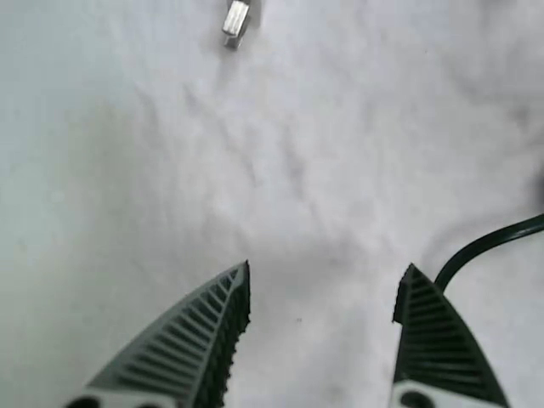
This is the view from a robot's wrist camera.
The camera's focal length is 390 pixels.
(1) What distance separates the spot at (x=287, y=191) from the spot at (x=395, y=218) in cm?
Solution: 3.8 centimeters
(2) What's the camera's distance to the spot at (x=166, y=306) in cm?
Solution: 15.1 centimeters, roughly.
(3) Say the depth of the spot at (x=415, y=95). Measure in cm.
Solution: Its depth is about 12.7 centimeters.
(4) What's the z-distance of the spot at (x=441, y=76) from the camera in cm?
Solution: It's roughly 12.5 centimeters from the lens.
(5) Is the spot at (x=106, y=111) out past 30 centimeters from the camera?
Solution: No.
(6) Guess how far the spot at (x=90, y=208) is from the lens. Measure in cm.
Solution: Its depth is about 15.9 centimeters.
